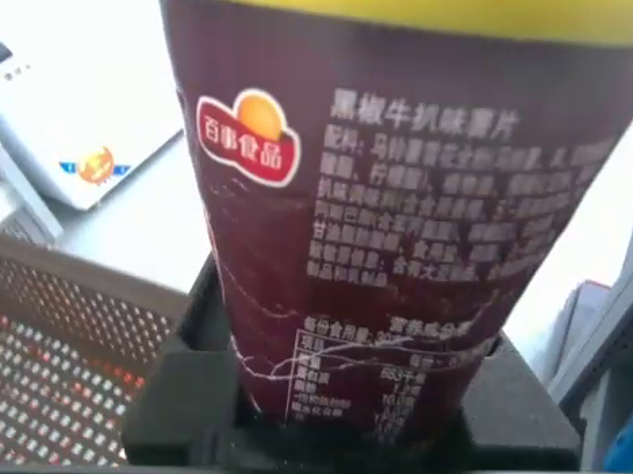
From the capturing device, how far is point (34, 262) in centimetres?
28.5

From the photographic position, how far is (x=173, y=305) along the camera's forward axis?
25.5cm

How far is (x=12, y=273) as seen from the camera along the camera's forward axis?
298mm

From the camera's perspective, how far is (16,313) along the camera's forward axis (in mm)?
329

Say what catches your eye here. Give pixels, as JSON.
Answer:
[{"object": "can", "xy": [396, 226]}]

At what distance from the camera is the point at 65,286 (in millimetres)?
278
